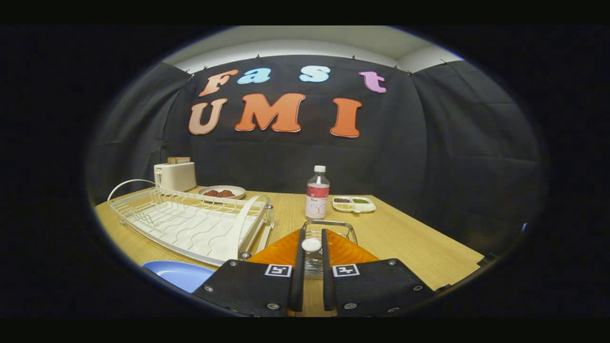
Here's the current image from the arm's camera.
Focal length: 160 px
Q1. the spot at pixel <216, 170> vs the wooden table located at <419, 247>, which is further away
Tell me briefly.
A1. The spot at pixel <216, 170> lies farther out.

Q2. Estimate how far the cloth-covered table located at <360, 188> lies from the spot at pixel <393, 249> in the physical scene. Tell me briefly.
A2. There isn't a cloth-covered table in this view.

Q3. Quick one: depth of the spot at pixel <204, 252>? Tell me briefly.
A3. Estimated at 207 mm.

